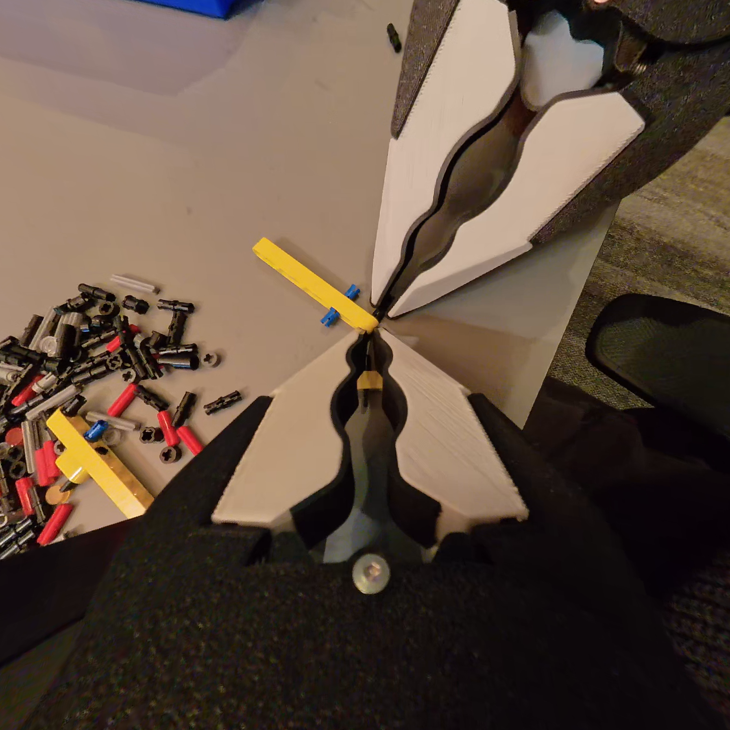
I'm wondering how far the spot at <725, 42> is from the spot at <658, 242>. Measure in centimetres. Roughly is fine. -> 117 centimetres
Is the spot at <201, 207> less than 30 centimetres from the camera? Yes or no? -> Yes
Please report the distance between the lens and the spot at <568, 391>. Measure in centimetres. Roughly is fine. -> 30 centimetres
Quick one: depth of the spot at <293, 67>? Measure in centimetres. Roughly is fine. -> 19 centimetres
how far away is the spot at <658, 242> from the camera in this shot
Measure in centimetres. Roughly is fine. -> 93 centimetres
